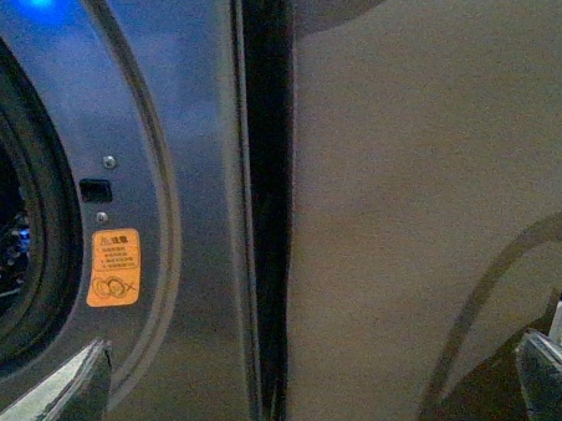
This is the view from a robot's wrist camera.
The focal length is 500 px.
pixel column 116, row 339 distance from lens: 0.345 meters
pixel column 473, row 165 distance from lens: 0.295 meters
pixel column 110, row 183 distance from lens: 0.287 meters
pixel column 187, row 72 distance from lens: 0.254 meters
